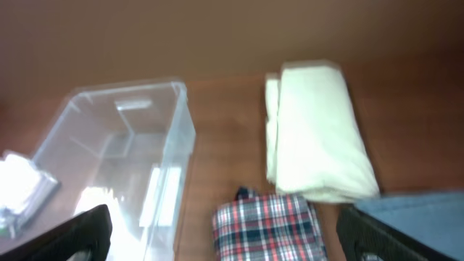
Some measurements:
From the fingertips, the distance to the white cloth at pixel x=320, y=167 comes to 35.6cm.
